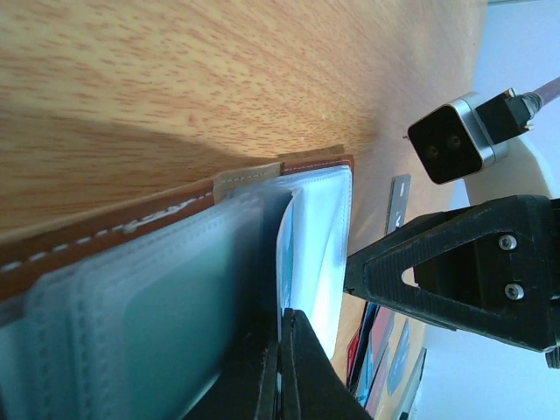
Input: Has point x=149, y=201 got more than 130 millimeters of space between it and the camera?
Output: No
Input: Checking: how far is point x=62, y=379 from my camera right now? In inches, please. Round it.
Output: 2
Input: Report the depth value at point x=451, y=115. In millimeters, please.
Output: 183
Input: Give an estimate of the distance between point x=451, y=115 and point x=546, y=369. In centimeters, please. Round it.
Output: 72
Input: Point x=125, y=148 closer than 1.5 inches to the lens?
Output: No
